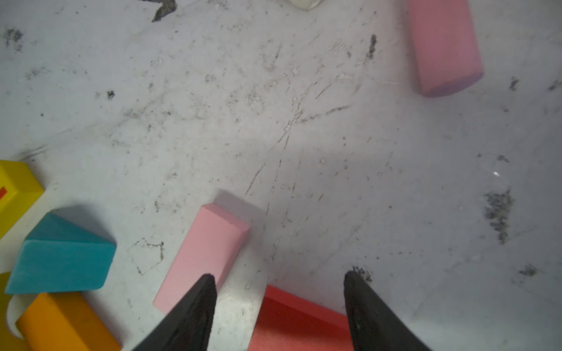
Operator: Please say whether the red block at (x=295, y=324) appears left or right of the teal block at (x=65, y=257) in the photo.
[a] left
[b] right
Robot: b
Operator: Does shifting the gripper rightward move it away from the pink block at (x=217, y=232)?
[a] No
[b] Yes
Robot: b
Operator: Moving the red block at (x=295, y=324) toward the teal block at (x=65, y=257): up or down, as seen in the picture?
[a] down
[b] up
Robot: b
